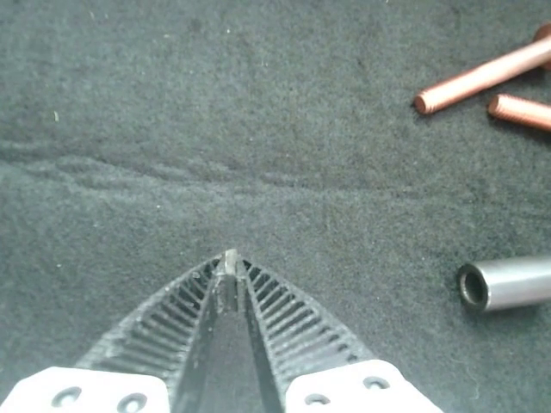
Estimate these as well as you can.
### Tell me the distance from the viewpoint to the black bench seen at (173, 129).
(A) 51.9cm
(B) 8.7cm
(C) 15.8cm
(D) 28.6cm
(C) 15.8cm

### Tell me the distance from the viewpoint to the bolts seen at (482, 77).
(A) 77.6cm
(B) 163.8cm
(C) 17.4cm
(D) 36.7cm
(C) 17.4cm

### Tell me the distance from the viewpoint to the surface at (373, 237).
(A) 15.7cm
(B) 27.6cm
(A) 15.7cm

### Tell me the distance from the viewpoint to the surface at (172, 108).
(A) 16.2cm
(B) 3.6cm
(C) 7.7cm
(A) 16.2cm

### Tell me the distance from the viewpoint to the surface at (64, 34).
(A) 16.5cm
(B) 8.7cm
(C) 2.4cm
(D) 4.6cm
(A) 16.5cm

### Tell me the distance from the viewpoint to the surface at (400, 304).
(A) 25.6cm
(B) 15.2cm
(B) 15.2cm

